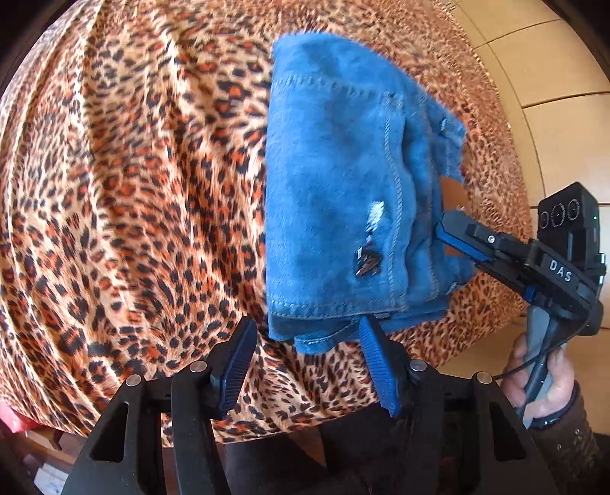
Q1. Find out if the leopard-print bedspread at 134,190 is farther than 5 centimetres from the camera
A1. Yes.

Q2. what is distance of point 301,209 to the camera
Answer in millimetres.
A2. 122

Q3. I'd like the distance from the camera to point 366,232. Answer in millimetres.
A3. 134

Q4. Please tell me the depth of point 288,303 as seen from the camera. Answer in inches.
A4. 4.8

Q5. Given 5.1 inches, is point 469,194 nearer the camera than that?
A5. No.

